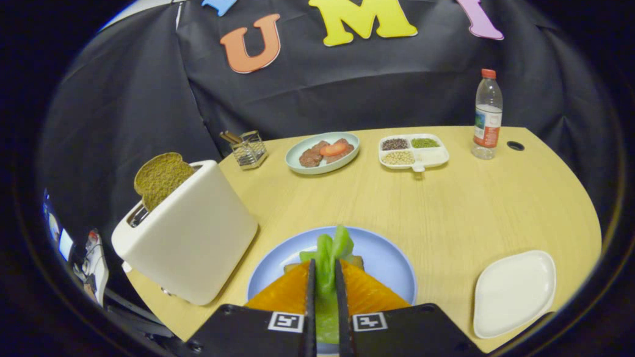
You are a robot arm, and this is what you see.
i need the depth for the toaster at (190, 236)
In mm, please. approx. 197 mm
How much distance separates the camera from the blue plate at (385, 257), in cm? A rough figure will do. approx. 21 cm
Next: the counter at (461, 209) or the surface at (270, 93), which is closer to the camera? the counter at (461, 209)
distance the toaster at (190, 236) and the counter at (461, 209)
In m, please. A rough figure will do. approx. 0.39 m
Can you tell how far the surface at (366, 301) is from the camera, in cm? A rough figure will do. approx. 8 cm
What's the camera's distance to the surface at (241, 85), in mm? approx. 766 mm
